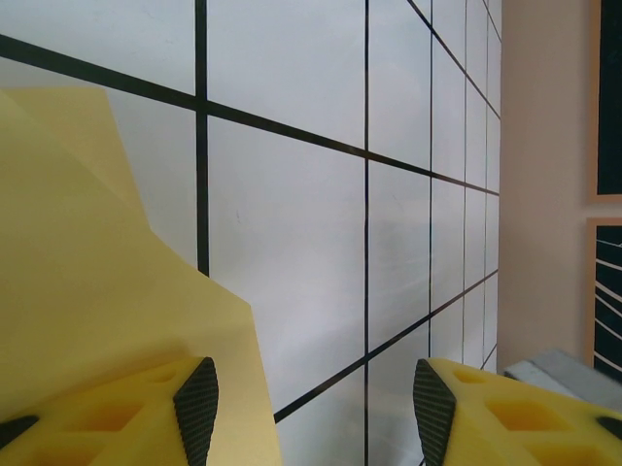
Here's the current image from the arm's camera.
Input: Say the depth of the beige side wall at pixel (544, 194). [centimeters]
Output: 52.6 centimeters
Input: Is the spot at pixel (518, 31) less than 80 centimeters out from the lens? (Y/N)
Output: Y
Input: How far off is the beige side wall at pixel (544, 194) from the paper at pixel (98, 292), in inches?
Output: 22.9 inches
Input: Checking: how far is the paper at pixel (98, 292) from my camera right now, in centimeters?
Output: 8.0 centimeters
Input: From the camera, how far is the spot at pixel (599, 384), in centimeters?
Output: 12.5 centimeters
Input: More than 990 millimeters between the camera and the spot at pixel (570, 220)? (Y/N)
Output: N
